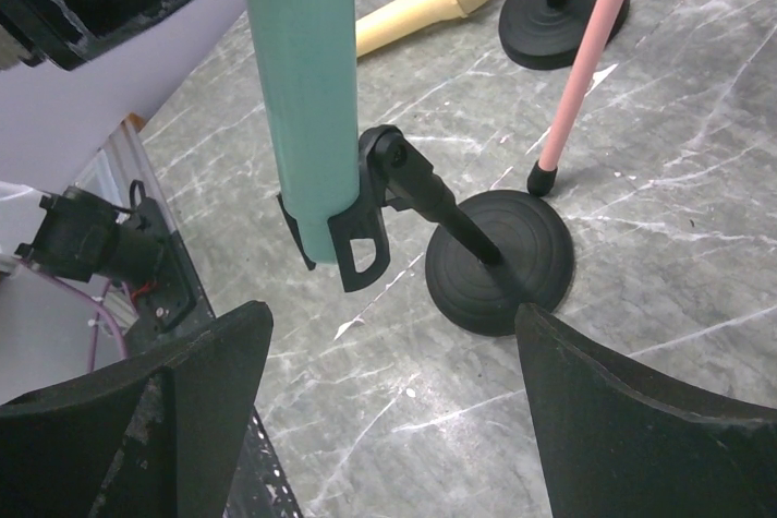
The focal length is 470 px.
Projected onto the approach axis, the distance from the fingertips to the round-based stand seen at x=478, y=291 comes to 12.6cm.
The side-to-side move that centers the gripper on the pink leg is 11.4cm right.
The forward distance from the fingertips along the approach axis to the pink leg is 18.9cm.
